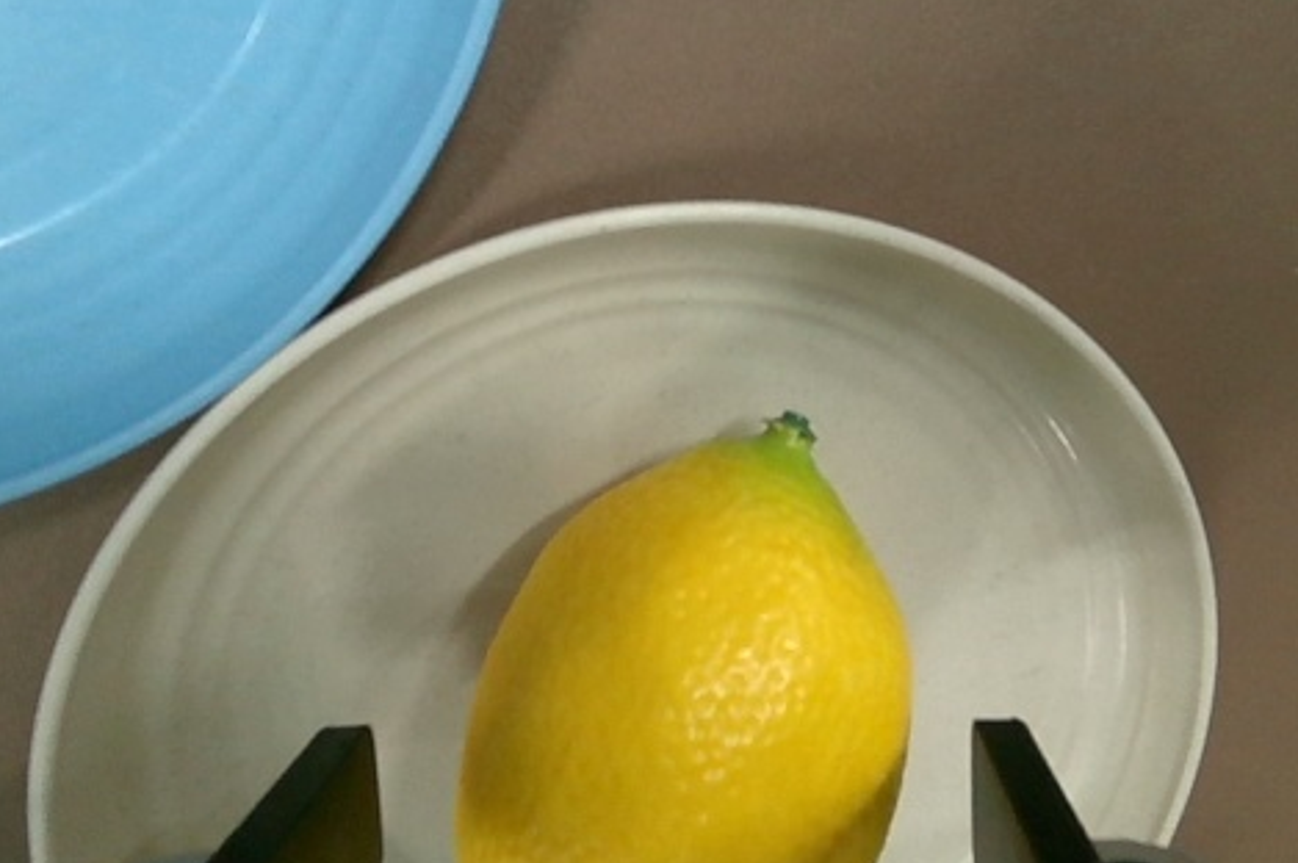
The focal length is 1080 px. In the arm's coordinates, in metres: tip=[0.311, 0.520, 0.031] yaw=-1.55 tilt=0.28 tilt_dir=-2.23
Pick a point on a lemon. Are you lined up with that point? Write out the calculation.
Lemon: pixel (687, 728)
Going straight down, the gripper lands at: (678, 742)
Error right in the image ~ -0.003 m
Error up in the image ~ 0.022 m
Image right, in the arm's axes = (cos(yaw), sin(yaw)) = (cos(-1.55), sin(-1.55)) = (0.021, -1.000)
Image up, in the arm's axes = (-sin(yaw), cos(yaw)) = (1.000, 0.021)
Move = error right * image right + error up * image up = -0.003 * (0.021, -1.000) + 0.022 * (1.000, 0.021) = (0.022, 0.003) m
Target = tip + move = (0.311, 0.520) + (0.022, 0.003) = (0.333, 0.523) m
Distance to move = sqrt(0.022**2 + 0.003**2) = 0.022 m
Lined up (within 0.02 m)? 0.022 >= 0.02, so no
